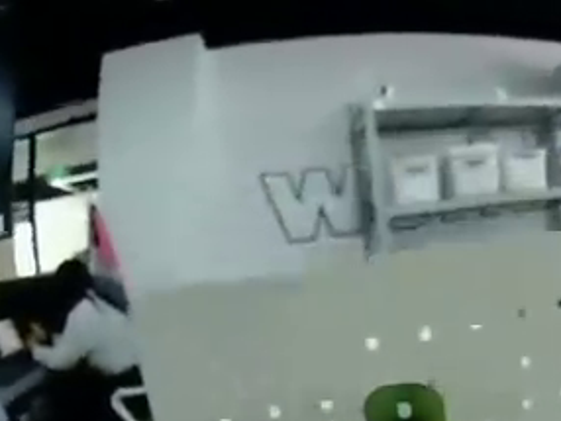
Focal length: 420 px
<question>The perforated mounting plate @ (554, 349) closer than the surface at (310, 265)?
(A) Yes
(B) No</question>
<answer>(A) Yes</answer>
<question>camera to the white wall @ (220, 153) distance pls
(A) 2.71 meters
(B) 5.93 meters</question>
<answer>(A) 2.71 meters</answer>
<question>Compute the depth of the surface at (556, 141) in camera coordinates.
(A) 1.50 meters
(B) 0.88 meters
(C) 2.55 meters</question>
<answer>(C) 2.55 meters</answer>
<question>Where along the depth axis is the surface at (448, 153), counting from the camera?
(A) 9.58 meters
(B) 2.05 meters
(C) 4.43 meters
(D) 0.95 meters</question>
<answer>(B) 2.05 meters</answer>
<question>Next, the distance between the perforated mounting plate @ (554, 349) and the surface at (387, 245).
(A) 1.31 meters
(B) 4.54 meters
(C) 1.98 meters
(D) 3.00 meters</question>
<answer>(C) 1.98 meters</answer>
